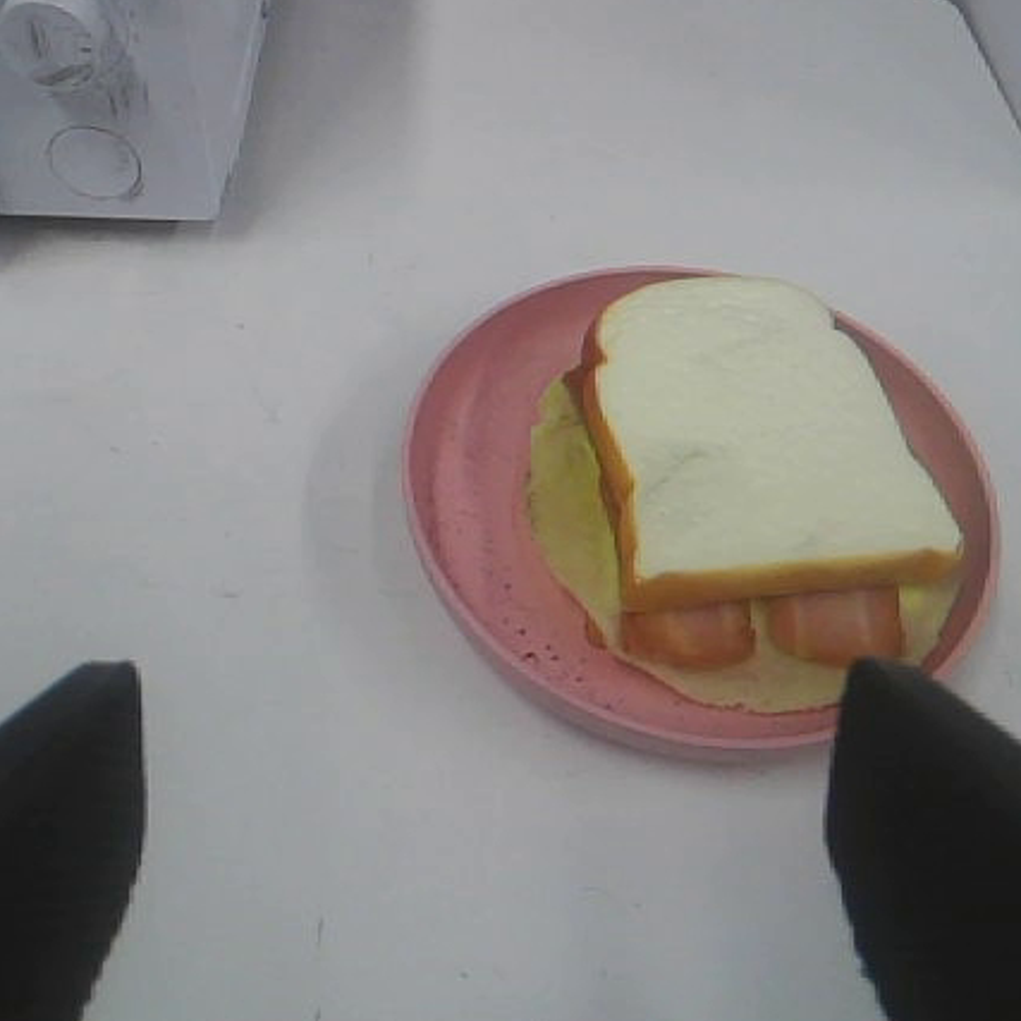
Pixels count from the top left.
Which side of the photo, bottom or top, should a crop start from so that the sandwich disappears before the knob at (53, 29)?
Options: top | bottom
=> bottom
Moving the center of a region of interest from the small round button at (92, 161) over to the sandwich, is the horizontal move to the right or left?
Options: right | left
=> right
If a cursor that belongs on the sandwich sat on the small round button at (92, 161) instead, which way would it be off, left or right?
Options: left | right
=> left
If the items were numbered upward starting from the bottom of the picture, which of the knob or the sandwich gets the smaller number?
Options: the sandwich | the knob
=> the sandwich
